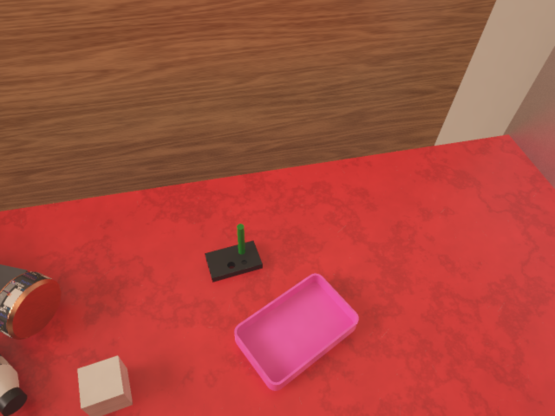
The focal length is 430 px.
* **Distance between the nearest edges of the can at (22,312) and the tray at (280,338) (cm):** 25.0 centimetres
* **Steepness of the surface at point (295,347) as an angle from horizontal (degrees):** 0 deg
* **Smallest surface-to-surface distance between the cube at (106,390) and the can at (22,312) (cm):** 10.1 centimetres
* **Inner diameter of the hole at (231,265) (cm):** 1.2 centimetres
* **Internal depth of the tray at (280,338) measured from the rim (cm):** 2.2 centimetres
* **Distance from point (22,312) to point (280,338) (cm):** 33.5 centimetres
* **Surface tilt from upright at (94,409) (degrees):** 0 deg
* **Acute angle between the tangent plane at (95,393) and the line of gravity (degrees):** 90 deg
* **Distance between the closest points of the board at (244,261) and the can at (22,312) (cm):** 20.6 centimetres
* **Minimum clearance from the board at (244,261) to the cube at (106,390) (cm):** 16.4 centimetres
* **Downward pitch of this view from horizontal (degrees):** 51 deg
